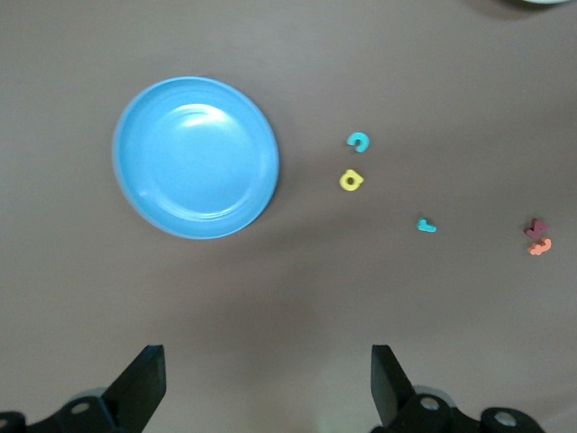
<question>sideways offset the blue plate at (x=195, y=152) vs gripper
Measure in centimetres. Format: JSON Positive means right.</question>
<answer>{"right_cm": -11.2}</answer>
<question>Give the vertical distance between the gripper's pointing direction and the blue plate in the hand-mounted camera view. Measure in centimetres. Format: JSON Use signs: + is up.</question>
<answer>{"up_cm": 12.3}</answer>
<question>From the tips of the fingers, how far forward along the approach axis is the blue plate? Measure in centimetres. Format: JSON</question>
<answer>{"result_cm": 28.8}</answer>
